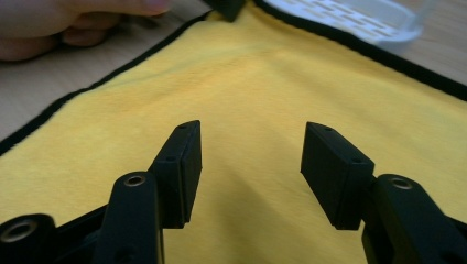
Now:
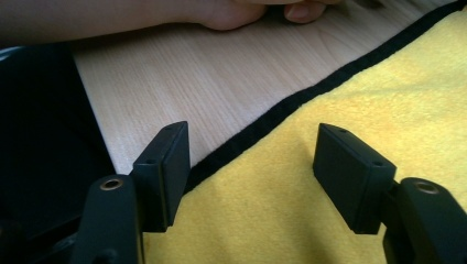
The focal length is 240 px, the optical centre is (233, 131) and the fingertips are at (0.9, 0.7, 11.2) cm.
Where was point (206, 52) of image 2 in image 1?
[5, 80]
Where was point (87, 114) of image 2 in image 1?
out of view
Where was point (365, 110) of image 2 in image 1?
[116, 96]
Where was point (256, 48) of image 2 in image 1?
[49, 70]
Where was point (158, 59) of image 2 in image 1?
out of view
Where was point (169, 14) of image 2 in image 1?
out of view
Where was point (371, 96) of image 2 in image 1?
[121, 86]
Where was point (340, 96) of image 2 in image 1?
[99, 90]
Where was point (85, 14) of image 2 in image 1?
out of view
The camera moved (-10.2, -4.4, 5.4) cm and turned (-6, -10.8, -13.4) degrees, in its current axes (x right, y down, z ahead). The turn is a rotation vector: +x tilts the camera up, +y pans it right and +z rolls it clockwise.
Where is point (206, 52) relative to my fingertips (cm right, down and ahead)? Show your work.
Match in image 1: (5, 80)
Lens distortion: small
Without the rotation = (5, 80) rotated by (6, 10.8, 13.4) degrees = (90, 20)
Disparity in x = 90 - 206 = -116 px
Pixels from centre = 90 - 233 = -143 px
Depth = (focal length * move right - pixels from centre * move ahead) / disparity = (240 * (-10.2) - (-143) * 5.4) / (-116) = (-2448 - (-772.2)) / (-116) = -1675.8 / (-116) = 14.4 cm
Right of the camera = (x - centre x) * depth / focal length = (206 - 233) * 14.4 / 240 = -1.6 cm
Down from the camera = (y - centre y) * depth / focal length = (52 - 131) * 14.4 / 240 = -4.7 cm
Offset = (right, down, depth) - fingertips = (-1.6, -4.7, 14.4) - (0.9, 0.7, 11.2) = (-2.5, -5.4, 3.2) cm
Would closing now pinch that exact spot? no
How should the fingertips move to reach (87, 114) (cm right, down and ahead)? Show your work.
Match in image 1: out of view, so can't triangulate
Estimated depth ~ 17.3 cm
Right of the camera = (x - centre x) * depth / focal length = (87 - 233) * 17.3 / 240 = -10.5 cm
Down from the camera = (y - centre y) * depth / focal length = (114 - 131) * 17.3 / 240 = -1.2 cm
Offset = (right, down, depth) - fingertips = (-10.5, -1.2, 17.3) - (0.9, 0.7, 11.2) = (-11.4, -1.9, 6.1) cm
Would closing now pinch that exact spot? no
